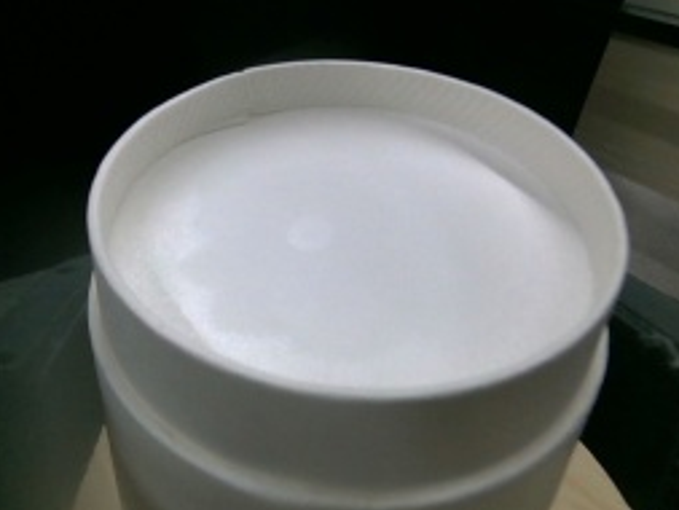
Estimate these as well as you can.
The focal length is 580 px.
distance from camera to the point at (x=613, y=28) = 1.23 meters
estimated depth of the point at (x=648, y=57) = 1.55 meters
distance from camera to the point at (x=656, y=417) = 0.08 meters
